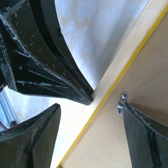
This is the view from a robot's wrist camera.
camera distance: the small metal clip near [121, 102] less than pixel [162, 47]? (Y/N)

N

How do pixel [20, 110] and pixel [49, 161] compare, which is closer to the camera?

It looks like pixel [49, 161] is nearer.

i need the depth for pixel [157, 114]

Maybe 12.7 cm.

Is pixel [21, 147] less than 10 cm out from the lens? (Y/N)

Y

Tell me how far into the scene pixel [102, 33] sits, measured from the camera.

I'd estimate 17.3 cm.

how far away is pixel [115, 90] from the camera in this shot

Around 15.7 cm.

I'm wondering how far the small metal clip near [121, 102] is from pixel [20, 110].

It's about 34.1 cm.

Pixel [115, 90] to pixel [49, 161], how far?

Best guess: 8.9 cm.

